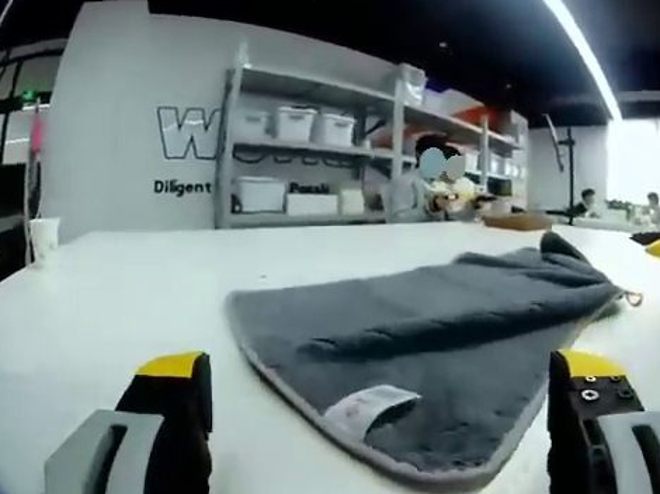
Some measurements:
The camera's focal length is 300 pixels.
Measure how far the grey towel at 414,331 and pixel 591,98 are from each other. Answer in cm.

Around 581 cm, point to point.

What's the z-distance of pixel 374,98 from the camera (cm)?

253 cm or so.

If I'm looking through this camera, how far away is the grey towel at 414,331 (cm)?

22 cm, roughly.

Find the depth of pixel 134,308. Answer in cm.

Around 28 cm.

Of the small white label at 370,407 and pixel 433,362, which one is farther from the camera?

Farther: pixel 433,362

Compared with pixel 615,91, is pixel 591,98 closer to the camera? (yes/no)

no

